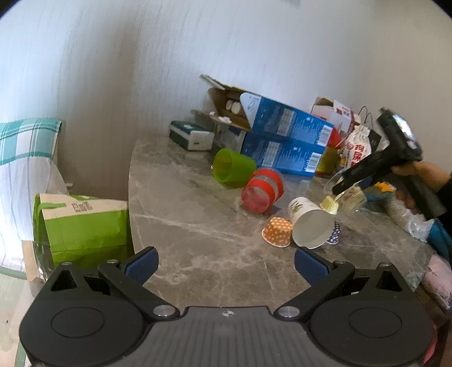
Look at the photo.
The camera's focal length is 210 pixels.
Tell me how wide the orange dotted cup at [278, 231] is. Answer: 47 millimetres
